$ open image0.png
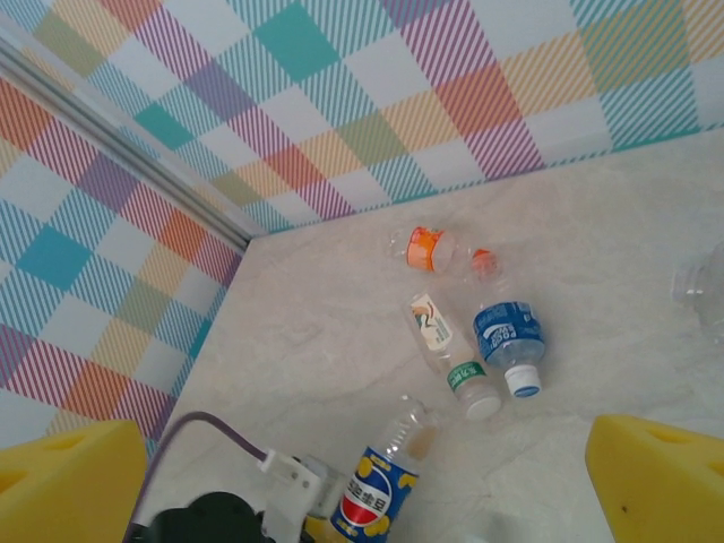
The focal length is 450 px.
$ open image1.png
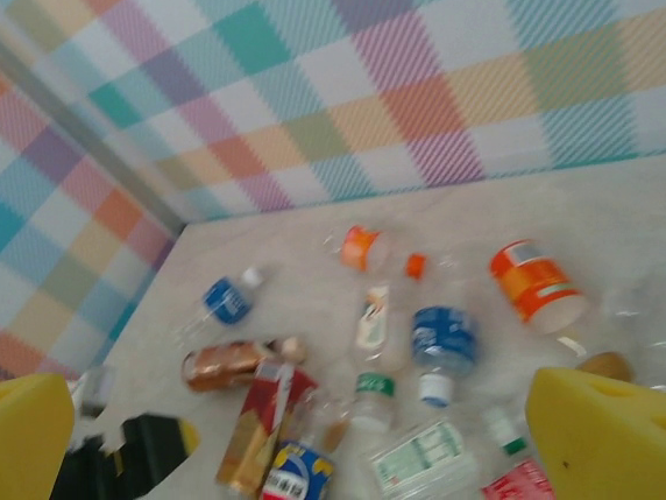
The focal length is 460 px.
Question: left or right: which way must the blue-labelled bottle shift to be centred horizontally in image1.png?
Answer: Left.

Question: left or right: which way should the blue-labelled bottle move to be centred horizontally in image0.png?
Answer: Left.

